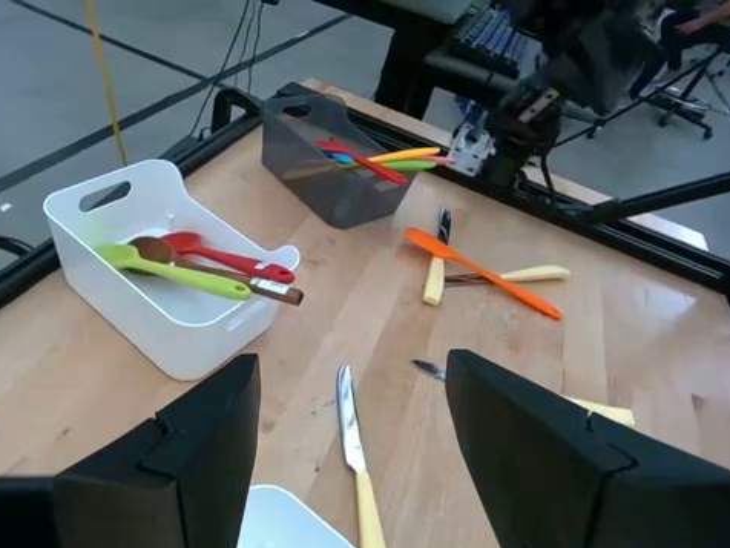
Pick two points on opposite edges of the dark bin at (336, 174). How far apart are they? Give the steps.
True size ≈ 21.9 cm
Edges: (270, 100), (386, 216)
Apparent size = √((386 - 270)² + (216 - 100)²) = 164 px
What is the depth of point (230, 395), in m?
0.08
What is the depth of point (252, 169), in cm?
66.7
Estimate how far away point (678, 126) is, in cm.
370.9
